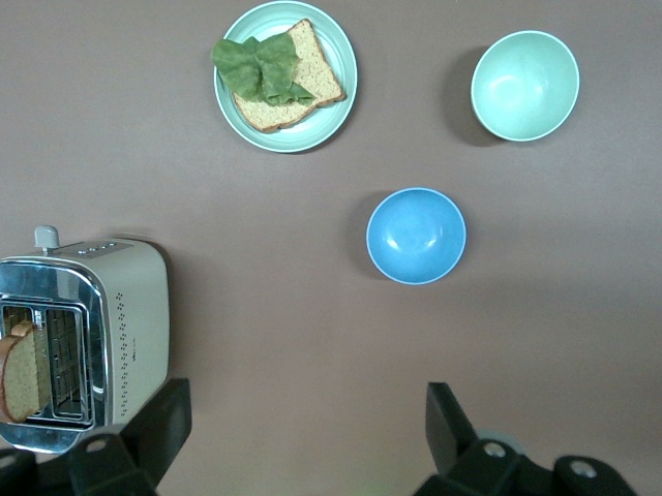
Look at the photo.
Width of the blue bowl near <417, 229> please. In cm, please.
~13.7 cm
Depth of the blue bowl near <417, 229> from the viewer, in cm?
~59.8 cm
